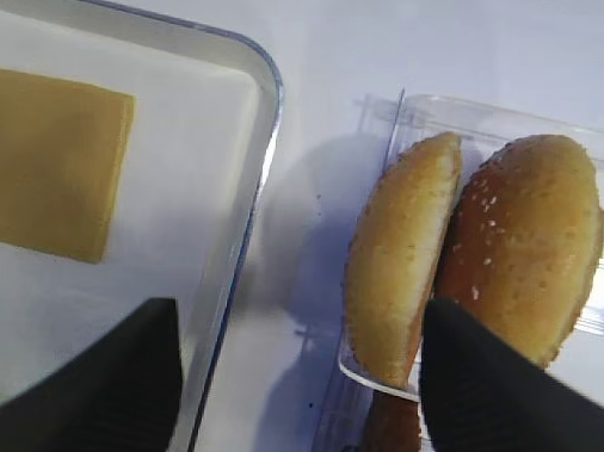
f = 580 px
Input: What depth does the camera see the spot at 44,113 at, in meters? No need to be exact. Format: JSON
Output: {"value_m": 0.29}
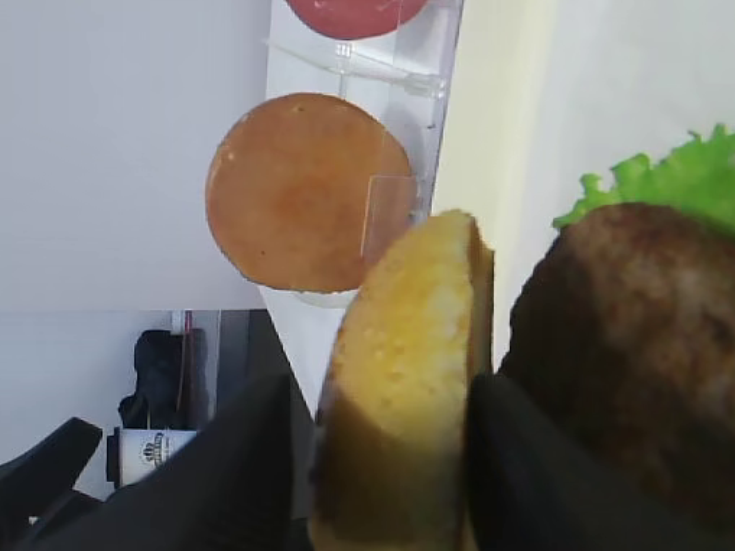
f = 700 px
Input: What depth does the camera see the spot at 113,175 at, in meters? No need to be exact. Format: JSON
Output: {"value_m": 0.77}
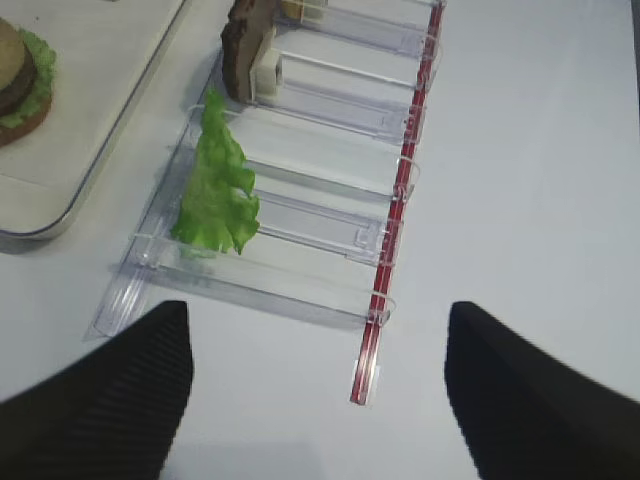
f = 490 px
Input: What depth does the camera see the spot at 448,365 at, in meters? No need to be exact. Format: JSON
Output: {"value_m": 0.12}
